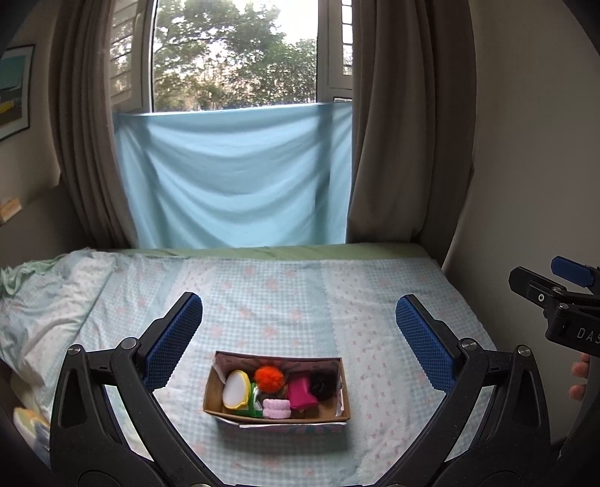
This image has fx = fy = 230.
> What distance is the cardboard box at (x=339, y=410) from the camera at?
411 mm
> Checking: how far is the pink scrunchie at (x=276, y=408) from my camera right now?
401 mm
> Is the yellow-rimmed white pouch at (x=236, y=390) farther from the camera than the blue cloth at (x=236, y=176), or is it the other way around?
the blue cloth
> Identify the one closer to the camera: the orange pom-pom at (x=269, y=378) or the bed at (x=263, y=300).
the orange pom-pom
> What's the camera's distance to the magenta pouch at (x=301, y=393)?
451 mm
